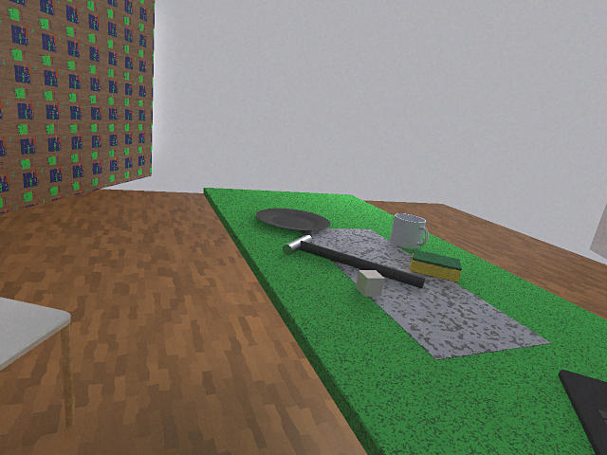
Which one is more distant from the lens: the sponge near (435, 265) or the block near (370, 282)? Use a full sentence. Ranking the sponge near (435, 265) and the block near (370, 282) by depth, the farther comes out as the sponge.
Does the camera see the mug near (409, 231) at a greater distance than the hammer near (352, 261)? yes
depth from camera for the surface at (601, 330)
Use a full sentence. The camera is separated from the surface at (601, 330) by 30.1in.
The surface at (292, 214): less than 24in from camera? no
